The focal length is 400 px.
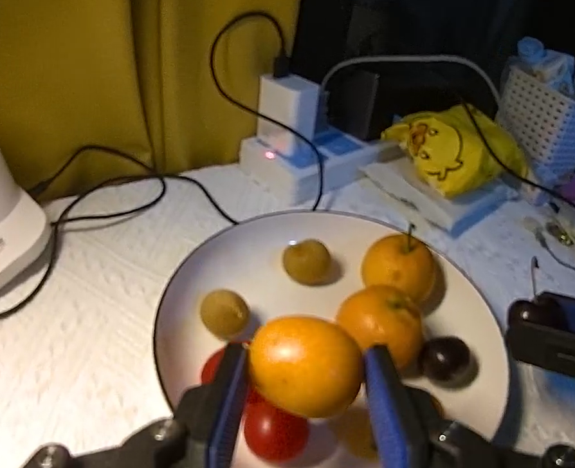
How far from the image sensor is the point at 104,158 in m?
0.294

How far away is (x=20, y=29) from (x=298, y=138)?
0.221m

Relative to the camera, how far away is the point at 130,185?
0.980ft

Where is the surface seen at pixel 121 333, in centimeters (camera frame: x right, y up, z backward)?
(-9.0, -5.2, -19.4)

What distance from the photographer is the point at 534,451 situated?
157 mm

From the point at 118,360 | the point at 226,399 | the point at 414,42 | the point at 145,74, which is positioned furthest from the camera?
the point at 414,42

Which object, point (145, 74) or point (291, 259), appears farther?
point (145, 74)

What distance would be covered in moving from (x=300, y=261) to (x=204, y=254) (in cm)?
5.3

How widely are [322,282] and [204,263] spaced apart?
0.070 metres

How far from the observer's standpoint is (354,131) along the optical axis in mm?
343

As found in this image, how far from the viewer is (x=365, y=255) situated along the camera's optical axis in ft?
0.720

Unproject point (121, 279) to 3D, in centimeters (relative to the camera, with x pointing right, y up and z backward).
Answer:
(-10.1, -2.6, -22.4)

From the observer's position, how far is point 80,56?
21.5cm

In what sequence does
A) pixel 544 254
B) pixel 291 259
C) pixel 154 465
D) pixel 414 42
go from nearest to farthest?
pixel 154 465 → pixel 291 259 → pixel 544 254 → pixel 414 42

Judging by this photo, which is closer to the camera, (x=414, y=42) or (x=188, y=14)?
(x=188, y=14)

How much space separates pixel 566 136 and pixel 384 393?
0.403 meters

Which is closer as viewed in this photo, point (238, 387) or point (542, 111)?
point (238, 387)

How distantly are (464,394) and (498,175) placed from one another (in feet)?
0.776

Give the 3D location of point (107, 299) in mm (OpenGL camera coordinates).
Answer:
(-105, -37, -210)

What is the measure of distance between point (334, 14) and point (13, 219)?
32.8 centimetres

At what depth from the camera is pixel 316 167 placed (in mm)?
299

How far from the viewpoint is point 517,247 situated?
0.293m

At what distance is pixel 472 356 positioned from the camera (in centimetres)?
19.0
